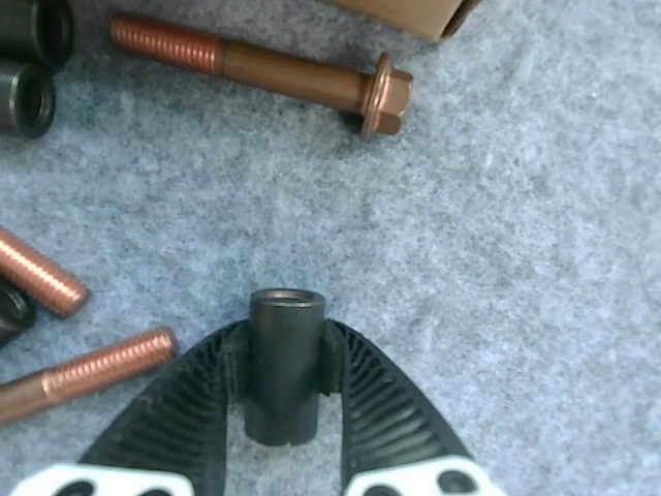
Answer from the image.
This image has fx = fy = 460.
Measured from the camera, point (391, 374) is 0.104 m away.
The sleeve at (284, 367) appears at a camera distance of 0.113 m.
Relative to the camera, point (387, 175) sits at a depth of 0.141 m.
